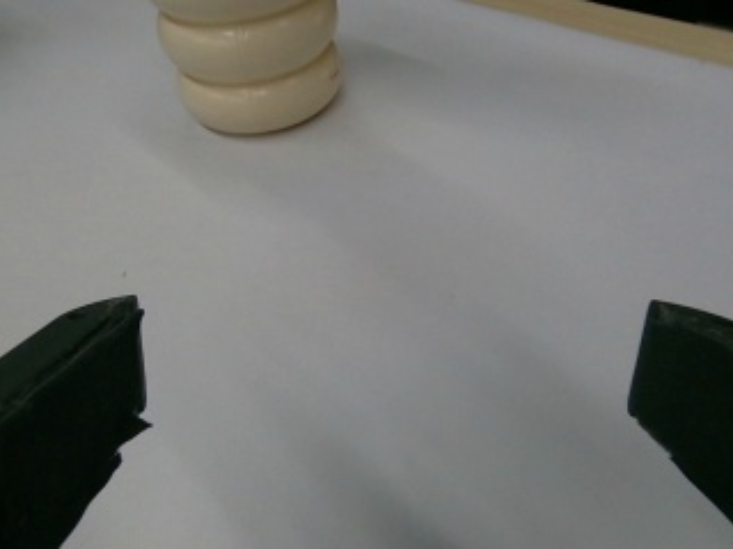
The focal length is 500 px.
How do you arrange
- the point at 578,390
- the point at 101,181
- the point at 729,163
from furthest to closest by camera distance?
the point at 101,181 > the point at 729,163 > the point at 578,390

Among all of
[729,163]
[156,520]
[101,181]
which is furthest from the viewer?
[101,181]

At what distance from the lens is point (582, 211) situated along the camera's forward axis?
235 mm

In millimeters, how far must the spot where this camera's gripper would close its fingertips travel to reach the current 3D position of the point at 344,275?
107

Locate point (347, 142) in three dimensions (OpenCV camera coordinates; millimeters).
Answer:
(-11, -75, 283)

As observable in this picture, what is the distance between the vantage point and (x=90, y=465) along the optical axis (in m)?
0.067

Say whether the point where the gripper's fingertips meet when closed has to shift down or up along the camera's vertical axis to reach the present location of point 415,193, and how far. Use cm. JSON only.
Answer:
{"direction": "up", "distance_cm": 4.7}

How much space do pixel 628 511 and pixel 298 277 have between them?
0.144 metres

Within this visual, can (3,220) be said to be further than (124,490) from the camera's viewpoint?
Yes

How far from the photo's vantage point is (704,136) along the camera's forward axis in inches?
10.46

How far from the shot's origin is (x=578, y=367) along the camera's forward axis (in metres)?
0.183

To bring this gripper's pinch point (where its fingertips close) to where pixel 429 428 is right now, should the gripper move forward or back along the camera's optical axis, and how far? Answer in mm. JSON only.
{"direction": "forward", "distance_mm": 58}

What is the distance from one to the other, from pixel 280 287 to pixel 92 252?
0.102 metres

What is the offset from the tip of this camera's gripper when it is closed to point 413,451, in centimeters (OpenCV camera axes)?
(1.4, 5.2, 5.4)

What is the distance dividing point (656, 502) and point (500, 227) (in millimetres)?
121

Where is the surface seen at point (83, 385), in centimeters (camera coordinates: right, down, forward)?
(-3.9, 1.5, 6.5)

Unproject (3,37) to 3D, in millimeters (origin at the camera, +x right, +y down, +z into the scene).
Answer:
(-328, -215, 427)

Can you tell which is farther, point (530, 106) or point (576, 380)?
point (530, 106)

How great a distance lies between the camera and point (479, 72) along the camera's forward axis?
1.063 ft

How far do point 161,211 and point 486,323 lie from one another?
17.4cm

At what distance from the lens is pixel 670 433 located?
0.081 m

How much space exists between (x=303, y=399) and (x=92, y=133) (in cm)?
24.3

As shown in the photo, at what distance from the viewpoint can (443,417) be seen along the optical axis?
0.569 feet

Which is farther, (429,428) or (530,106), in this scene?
(530,106)

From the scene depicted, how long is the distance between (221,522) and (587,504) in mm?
113

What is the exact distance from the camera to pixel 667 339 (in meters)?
0.079

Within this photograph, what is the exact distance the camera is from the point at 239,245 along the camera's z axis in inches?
9.26
